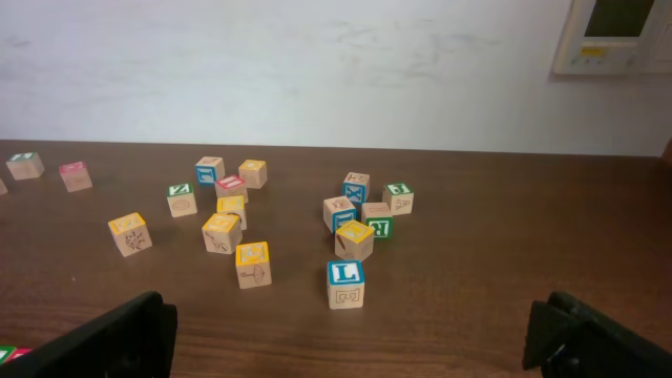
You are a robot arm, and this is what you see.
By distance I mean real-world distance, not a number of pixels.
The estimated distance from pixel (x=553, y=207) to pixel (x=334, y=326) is 36.0 centimetres.
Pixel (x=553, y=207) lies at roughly 46.5 centimetres from the camera.
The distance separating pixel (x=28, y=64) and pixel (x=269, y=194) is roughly 50.0 centimetres.
